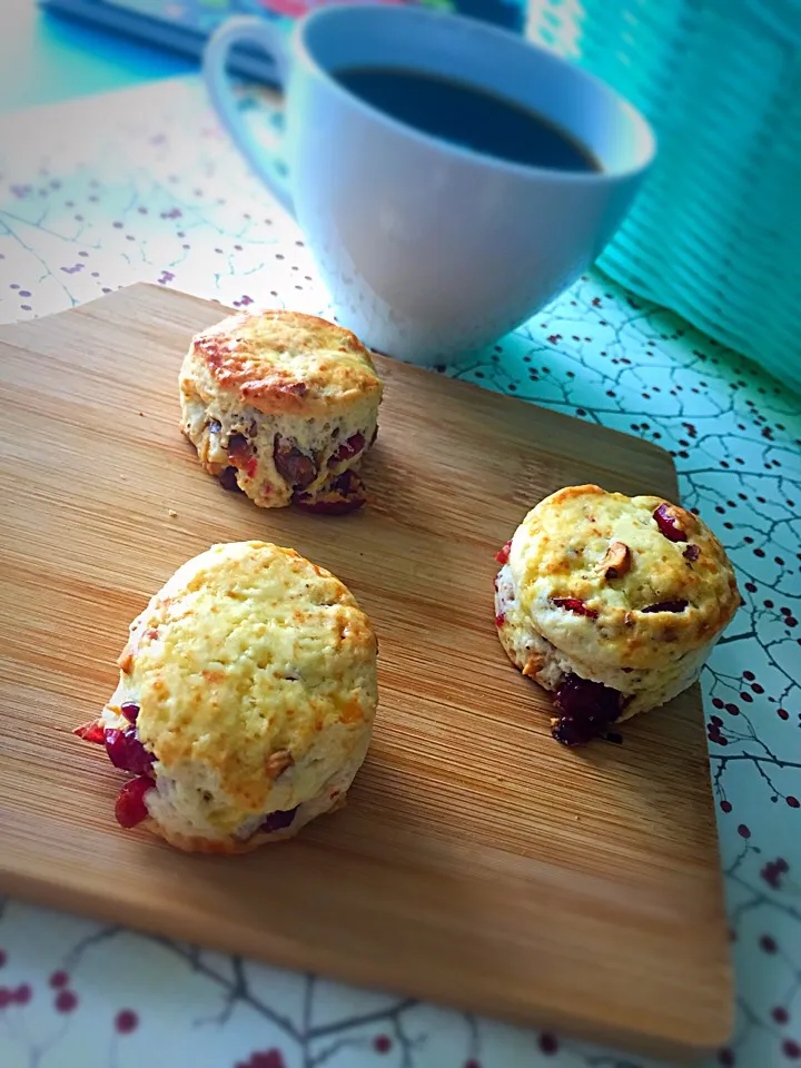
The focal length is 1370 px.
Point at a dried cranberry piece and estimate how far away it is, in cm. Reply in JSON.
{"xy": [584, 710], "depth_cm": 30.0}
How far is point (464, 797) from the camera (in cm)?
28.5
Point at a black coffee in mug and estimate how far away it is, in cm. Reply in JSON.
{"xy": [468, 116], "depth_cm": 36.2}
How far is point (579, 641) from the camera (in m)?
0.297
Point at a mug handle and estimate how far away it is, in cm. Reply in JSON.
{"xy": [229, 101], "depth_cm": 35.1}
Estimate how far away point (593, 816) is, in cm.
29.0
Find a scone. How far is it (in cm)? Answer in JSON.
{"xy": [240, 700], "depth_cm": 26.3}
